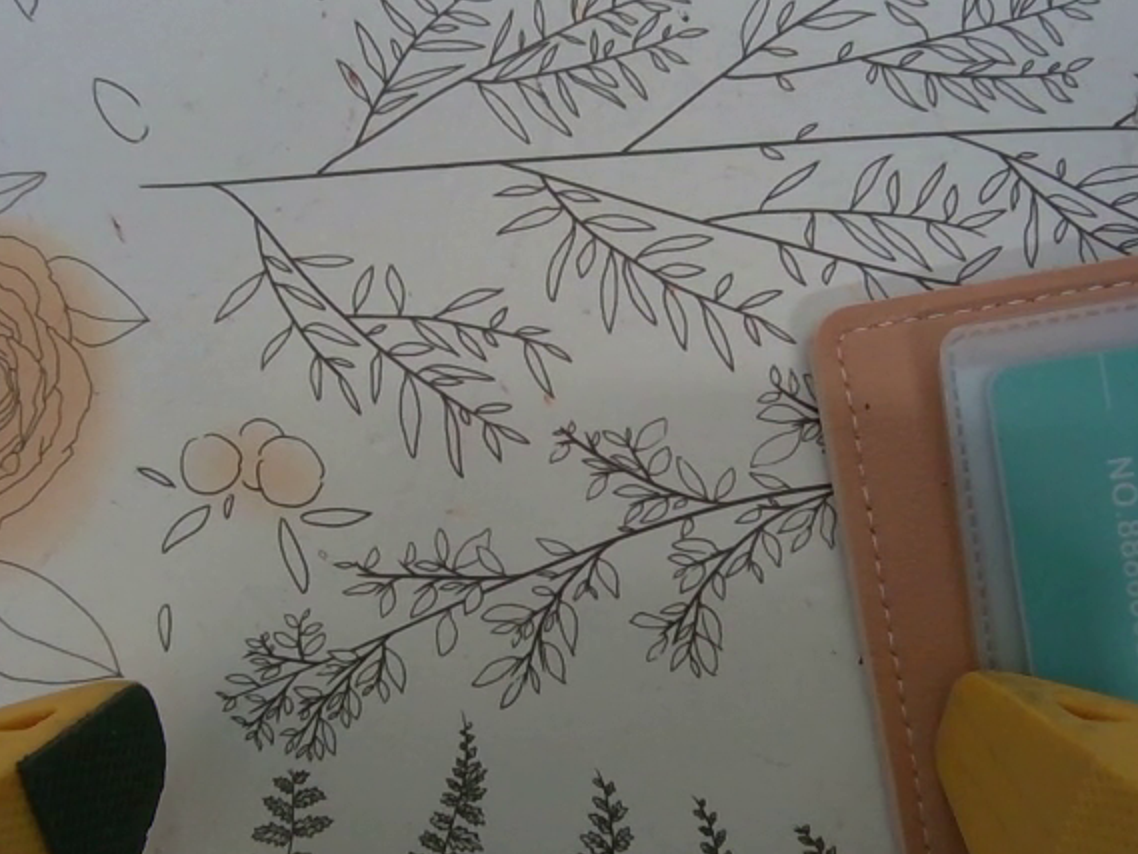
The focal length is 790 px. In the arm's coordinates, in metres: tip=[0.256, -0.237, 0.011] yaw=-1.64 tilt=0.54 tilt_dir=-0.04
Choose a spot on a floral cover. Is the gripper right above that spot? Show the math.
Floral cover: at (505, 243)
Spot straight below the gripper: (550, 706)
Offset right in the picture ≈ -0.004 m
Offset up in the picture ≈ 0.059 m
Picture right, in the arm's axes = (cos(yaw), sin(yaw)) = (cos(-1.64), sin(-1.64)) = (-0.069, -0.998)
Picture up, in the arm's axes = (-sin(yaw), cos(yaw)) = (0.998, -0.069)
Move = offset right × picture right + offset up × picture up = -0.004 × (-0.069, -0.998) + 0.059 × (0.998, -0.069) = (0.059, 0.000) m
Target = tip + move = (0.256, -0.237) + (0.059, 0.000) = (0.315, -0.237) m
Distance to move = √(0.059² + 0.000²) = 0.059 m
Lined up (within 0.02 m)? 0.059 ≥ 0.02, so no
